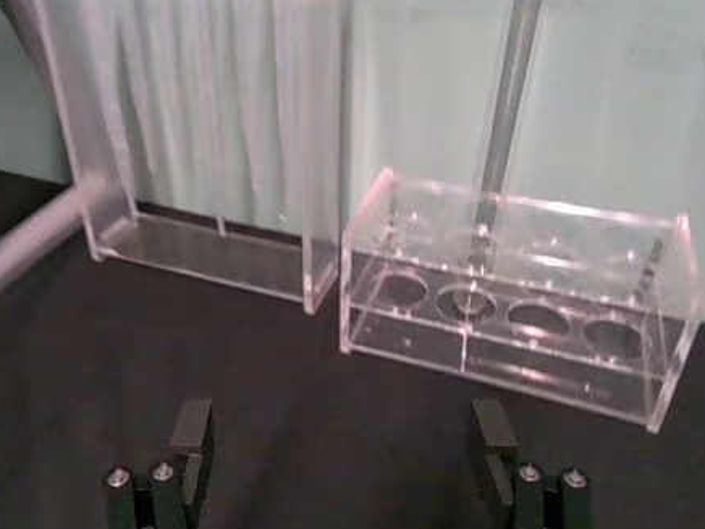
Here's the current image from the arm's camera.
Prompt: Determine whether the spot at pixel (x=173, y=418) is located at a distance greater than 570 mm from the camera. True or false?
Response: false

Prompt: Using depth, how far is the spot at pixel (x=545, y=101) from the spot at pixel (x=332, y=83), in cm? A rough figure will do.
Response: It comes to 11 cm.

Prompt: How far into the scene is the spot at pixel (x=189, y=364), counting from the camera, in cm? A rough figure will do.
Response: Around 33 cm.

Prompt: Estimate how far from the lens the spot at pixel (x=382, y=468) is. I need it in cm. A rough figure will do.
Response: Its depth is about 28 cm.

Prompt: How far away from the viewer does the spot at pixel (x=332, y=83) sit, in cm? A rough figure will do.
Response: It's roughly 35 cm from the lens.

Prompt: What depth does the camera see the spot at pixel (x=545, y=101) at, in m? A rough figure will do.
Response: Roughly 0.33 m from the viewpoint.

